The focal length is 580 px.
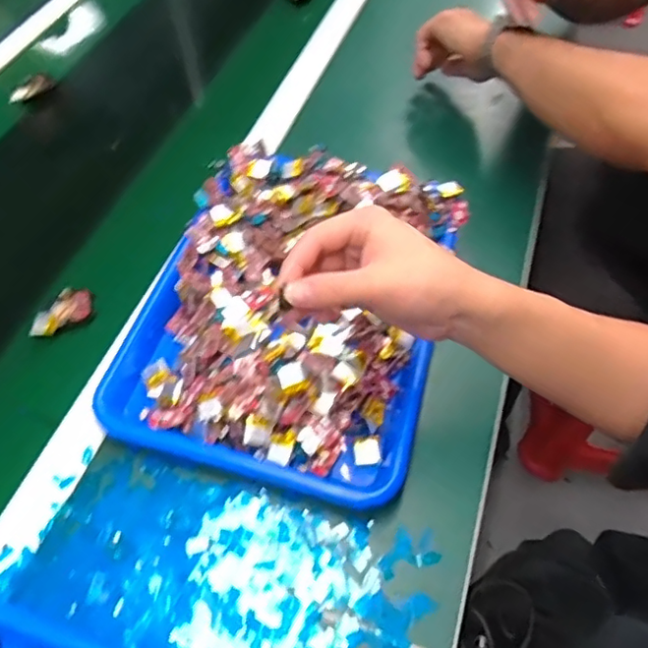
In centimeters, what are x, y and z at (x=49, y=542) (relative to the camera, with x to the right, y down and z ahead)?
(-20.2, 16.0, 42.8)

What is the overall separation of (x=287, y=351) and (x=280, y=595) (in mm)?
176

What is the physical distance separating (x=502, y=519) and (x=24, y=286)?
37.57 inches

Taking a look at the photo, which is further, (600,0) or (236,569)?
(600,0)

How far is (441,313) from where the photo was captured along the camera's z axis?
367 millimetres

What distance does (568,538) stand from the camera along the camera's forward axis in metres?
0.60

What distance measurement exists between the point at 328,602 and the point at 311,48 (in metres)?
0.89

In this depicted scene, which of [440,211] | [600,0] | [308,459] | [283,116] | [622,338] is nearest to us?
[622,338]

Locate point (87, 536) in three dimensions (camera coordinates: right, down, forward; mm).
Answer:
(-177, 158, 434)

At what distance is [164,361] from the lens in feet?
1.61

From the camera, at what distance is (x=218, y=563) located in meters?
0.42

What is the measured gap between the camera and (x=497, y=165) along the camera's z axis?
0.73 metres

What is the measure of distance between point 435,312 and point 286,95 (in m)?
0.81

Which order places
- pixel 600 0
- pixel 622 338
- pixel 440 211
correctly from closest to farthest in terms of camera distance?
pixel 622 338 < pixel 440 211 < pixel 600 0

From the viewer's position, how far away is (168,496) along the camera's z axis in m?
0.45

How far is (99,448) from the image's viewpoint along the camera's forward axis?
0.47 meters

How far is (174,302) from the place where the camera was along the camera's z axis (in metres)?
0.52

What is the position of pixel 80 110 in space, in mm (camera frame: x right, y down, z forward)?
(-531, -465, 1239)

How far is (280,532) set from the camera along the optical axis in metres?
0.43

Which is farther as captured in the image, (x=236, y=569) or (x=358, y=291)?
(x=236, y=569)

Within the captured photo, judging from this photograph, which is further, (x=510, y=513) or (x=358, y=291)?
(x=510, y=513)

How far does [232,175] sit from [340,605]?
0.41 m

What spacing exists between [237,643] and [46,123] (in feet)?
3.89
